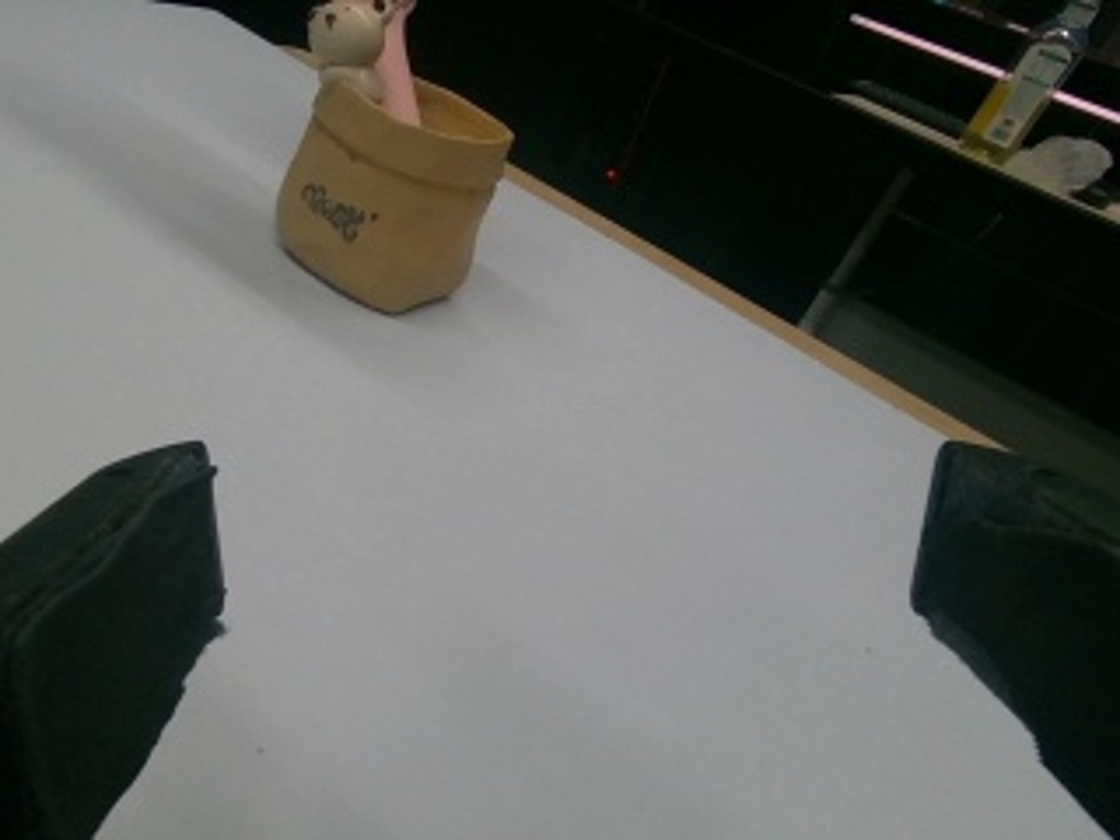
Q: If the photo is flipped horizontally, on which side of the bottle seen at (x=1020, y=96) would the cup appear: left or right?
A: Right.
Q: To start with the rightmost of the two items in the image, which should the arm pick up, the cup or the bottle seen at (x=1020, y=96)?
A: The bottle.
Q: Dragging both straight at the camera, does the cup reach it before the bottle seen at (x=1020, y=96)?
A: Yes.
